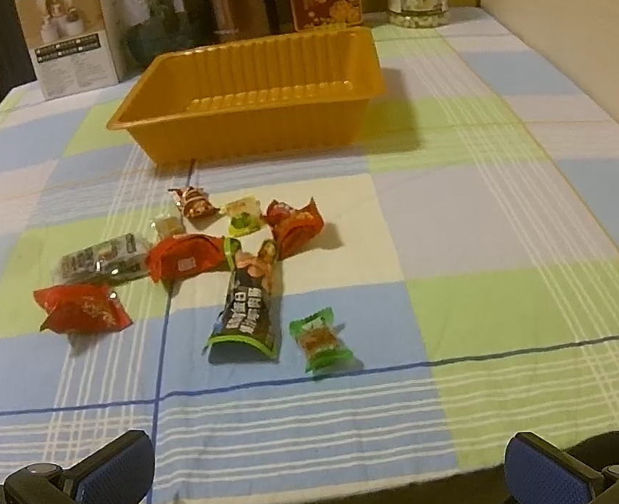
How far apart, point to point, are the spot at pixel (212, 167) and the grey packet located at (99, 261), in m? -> 0.169 m
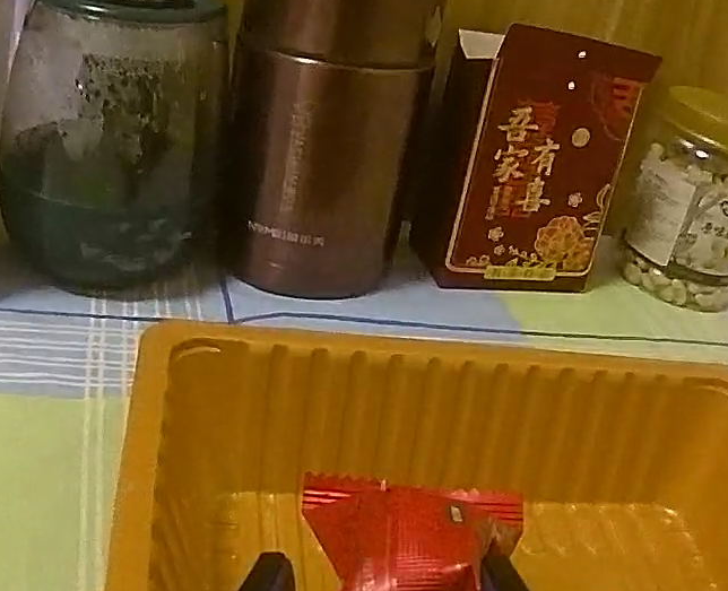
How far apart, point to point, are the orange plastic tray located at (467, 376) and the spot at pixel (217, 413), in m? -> 0.100 m
